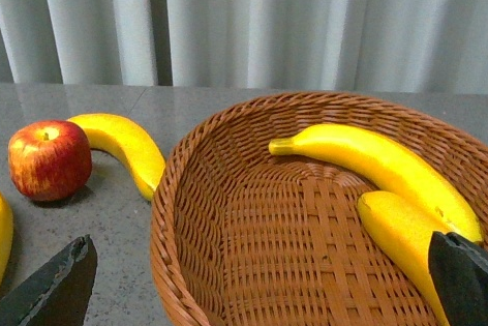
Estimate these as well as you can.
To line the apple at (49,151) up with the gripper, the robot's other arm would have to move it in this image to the right.
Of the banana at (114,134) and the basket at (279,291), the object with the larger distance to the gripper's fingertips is the banana.
